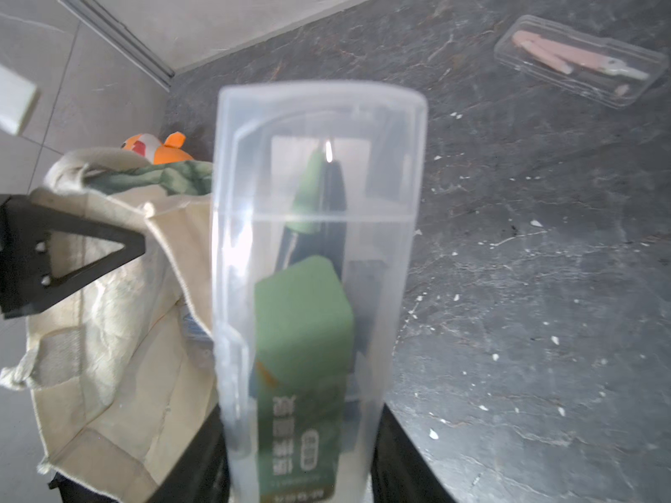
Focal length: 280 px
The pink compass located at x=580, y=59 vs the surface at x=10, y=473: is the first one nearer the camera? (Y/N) Y
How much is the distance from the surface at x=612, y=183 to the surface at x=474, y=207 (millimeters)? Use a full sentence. The distance from the surface at x=612, y=183 to the surface at x=474, y=207 is 113mm.
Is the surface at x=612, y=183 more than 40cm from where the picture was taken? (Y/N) N
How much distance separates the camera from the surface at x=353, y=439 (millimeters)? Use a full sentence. Seen from the camera, the surface at x=353, y=439 lies at a depth of 72mm.
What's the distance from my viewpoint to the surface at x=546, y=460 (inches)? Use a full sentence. The camera sees the surface at x=546, y=460 at a depth of 10.6in.
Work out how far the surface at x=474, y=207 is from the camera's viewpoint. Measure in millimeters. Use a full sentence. In this image, the depth of the surface at x=474, y=207 is roughly 335mm.
